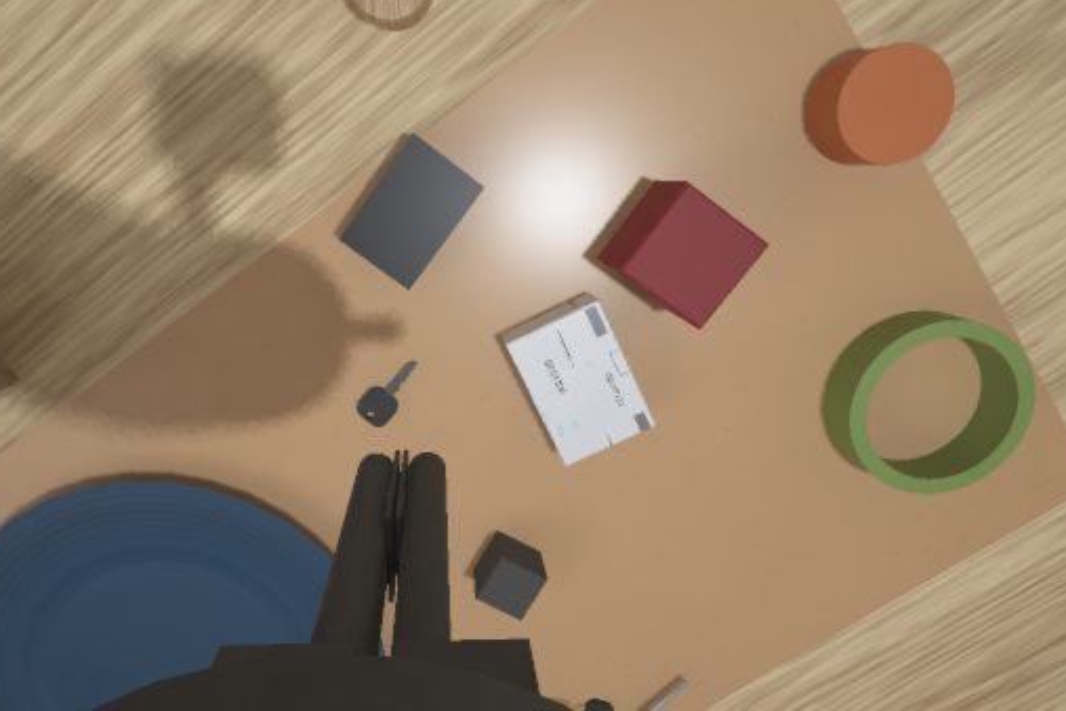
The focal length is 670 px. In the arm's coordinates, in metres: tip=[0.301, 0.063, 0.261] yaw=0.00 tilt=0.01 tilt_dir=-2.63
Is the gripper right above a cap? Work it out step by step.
Cap: pixel (882, 106)
Spot straight below the gripper: (424, 321)
Error right in the picture ~ 0.209 m
Error up in the picture ~ 0.102 m
Picture right, in the arm's axes = (cos(yaw), sin(yaw)) = (cos(0.00), sin(0.00)) = (1.000, 0.000)
Picture up, in the arm's axes = (-sin(yaw), cos(yaw)) = (0.000, 1.000)
Move = error right * picture right + error up * picture up = 0.209 * (1.000, 0.000) + 0.102 * (0.000, 1.000) = (0.209, 0.102) m
New position = tip + move = (0.301, 0.063) + (0.209, 0.102) = (0.510, 0.165) m
Distance to move = sqrt(0.209**2 + 0.102**2) = 0.233 m
Lined up (within 0.02 m)? 0.233 >= 0.02, so no
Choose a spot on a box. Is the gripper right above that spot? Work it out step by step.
Box: pixel (579, 379)
Spot straight below the gripper: (424, 321)
Error right in the picture ~ 0.078 m
Error up in the picture ~ -0.026 m
Picture right, in the arm's axes = (cos(yaw), sin(yaw)) = (cos(0.00), sin(0.00)) = (1.000, 0.000)
Picture up, in the arm's axes = (-sin(yaw), cos(yaw)) = (0.000, 1.000)
Move = error right * picture right + error up * picture up = 0.078 * (1.000, 0.000) + (-0.026) * (0.000, 1.000) = (0.078, -0.026) m
New position = tip + move = (0.301, 0.063) + (0.078, -0.026) = (0.379, 0.037) m
Distance to move = sqrt(0.078**2 + (-0.026)**2) = 0.082 m
Lined up (within 0.02 m)? 0.082 >= 0.02, so no
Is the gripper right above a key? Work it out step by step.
Key: pixel (383, 398)
Spot straight below the gripper: (424, 321)
Error right in the picture ~ -0.023 m
Error up in the picture ~ -0.040 m
Picture right, in the arm's axes = (cos(yaw), sin(yaw)) = (cos(0.00), sin(0.00)) = (1.000, 0.000)
Picture up, in the arm's axes = (-sin(yaw), cos(yaw)) = (0.000, 1.000)
Move = error right * picture right + error up * picture up = -0.023 * (1.000, 0.000) + (-0.040) * (0.000, 1.000) = (-0.023, -0.040) m
New position = tip + move = (0.301, 0.063) + (-0.023, -0.040) = (0.278, 0.023) m
Distance to move = sqrt((-0.023)**2 + (-0.040)**2) = 0.046 m
Lined up (within 0.02 m)? 0.046 >= 0.02, so no
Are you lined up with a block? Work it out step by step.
Block: pixel (411, 211)
Spot straight below the gripper: (424, 321)
Error right in the picture ~ -0.004 m
Error up in the picture ~ 0.059 m
Picture right, in the arm's axes = (cos(yaw), sin(yaw)) = (cos(0.00), sin(0.00)) = (1.000, 0.000)
Picture up, in the arm's axes = (-sin(yaw), cos(yaw)) = (0.000, 1.000)
Move = error right * picture right + error up * picture up = -0.004 * (1.000, 0.000) + 0.059 * (0.000, 1.000) = (-0.004, 0.059) m
New position = tip + move = (0.301, 0.063) + (-0.004, 0.059) = (0.297, 0.122) m
Distance to move = sqrt((-0.004)**2 + 0.059**2) = 0.059 m
Lined up (within 0.02 m)? 0.059 >= 0.02, so no
